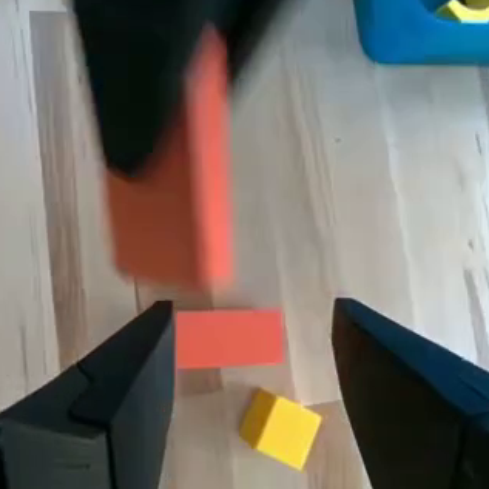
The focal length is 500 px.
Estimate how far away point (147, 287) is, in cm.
28.6
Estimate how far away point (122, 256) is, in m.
0.130
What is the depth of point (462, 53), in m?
0.332
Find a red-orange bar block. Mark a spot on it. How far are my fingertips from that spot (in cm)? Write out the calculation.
Where the fingertips would meet: pixel (260, 319), depth ~ 10.9 cm
Red-orange bar block: pixel (224, 338), depth ~ 26.3 cm
Ahead = object depth - fingertip depth = 26.3 - 10.9 = 15.4 cm
Right of the fingertips ~ -0.4 cm
Down from the fingertips ~ 3.6 cm
Straight-line distance = sqrt(ahead**2 + right**2 + down**2) = sqrt(15.4**2 + (-0.4)**2 + 3.6**2) = 15.8 cm
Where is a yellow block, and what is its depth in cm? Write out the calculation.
Pixel: (279, 428)
Opposite edges: (247, 413), (312, 443)
Size in the image = sqrt((312 - 247)**2 + (443 - 413)**2) = 72 px
True size ~ 3.8 cm
Depth = focal length * true size / size in the image = 500 * 3.8 / 72 = 26.4 cm
